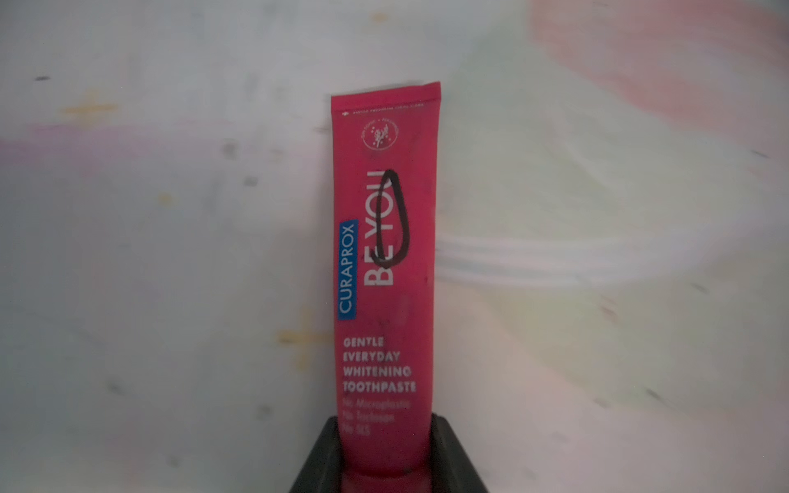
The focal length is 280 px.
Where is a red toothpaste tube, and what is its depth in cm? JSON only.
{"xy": [384, 299], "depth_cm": 8.6}
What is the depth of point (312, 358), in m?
0.110
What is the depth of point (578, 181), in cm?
12.3
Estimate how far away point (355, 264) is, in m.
0.089
